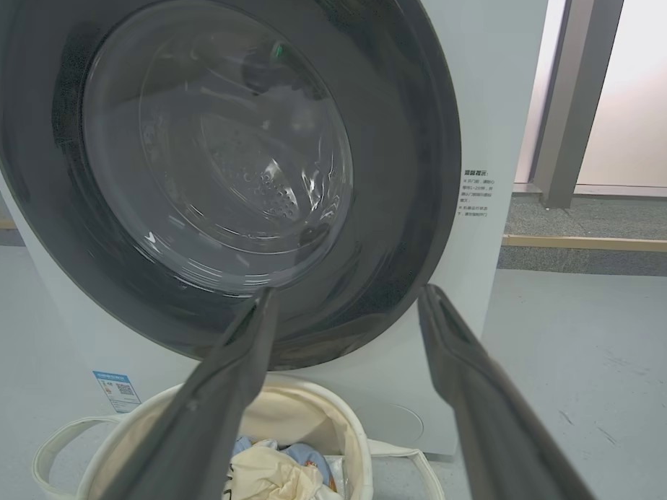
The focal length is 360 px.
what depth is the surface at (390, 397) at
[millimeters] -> 494 millimeters
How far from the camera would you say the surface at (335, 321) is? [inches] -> 15.6 inches
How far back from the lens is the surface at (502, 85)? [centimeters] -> 29.6 centimeters
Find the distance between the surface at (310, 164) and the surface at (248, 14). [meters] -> 0.149 meters
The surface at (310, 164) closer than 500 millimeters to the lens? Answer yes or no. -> Yes
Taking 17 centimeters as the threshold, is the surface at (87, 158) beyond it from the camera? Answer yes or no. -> Yes
